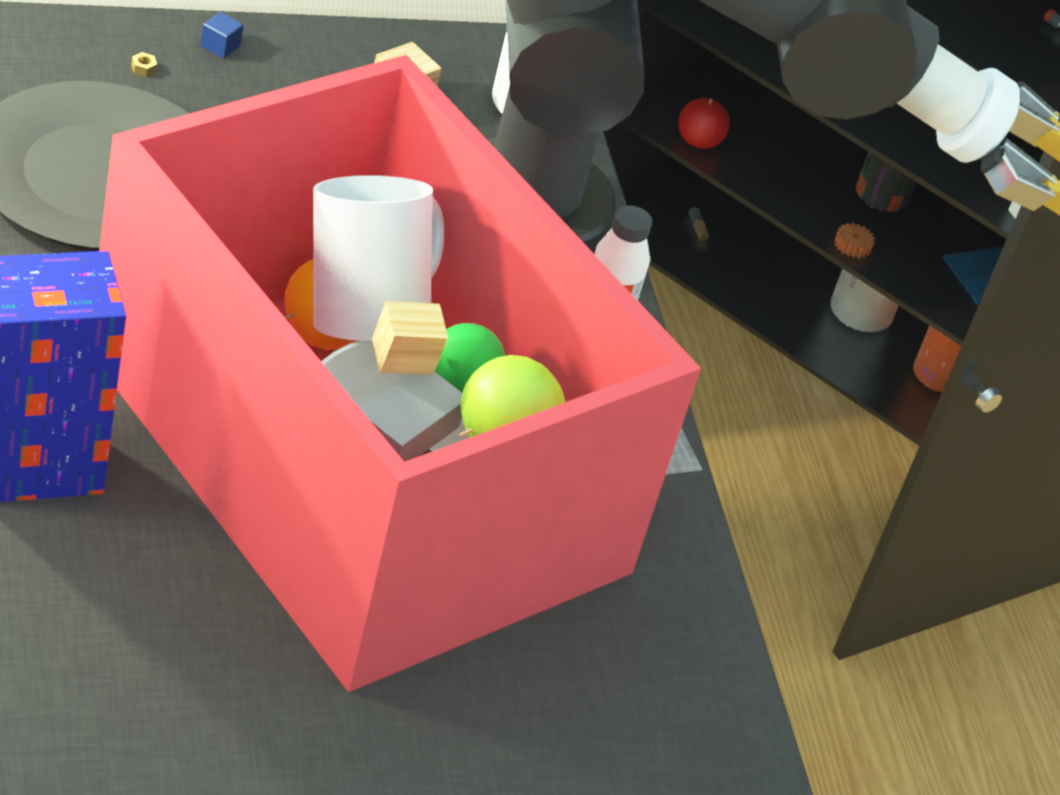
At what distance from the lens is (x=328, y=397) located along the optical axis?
1.84 meters

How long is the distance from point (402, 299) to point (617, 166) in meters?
1.51

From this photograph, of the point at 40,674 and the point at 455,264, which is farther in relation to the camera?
the point at 455,264

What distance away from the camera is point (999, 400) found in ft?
9.12

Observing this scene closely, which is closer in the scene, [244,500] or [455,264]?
[244,500]

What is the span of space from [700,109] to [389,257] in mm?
1397

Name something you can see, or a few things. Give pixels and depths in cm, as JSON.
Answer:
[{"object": "block", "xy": [409, 337], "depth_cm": 195.0}, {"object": "cube", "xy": [222, 34], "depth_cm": 241.7}]

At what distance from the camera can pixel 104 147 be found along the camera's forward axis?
231.0cm

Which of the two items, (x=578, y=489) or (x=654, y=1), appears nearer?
(x=578, y=489)

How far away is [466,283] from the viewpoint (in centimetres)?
212.9

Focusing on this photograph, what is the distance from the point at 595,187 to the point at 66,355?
0.59 meters

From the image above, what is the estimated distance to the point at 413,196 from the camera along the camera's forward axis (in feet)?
6.83

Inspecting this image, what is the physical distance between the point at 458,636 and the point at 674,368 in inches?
10.04

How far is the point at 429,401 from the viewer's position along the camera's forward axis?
1.97 m

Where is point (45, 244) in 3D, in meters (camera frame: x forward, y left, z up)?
(2.217, 0.393, 0.124)

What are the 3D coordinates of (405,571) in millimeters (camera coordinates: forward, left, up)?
(1882, 85, -120)

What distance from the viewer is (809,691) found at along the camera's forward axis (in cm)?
303.4

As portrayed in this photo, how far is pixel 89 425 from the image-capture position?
1979 mm
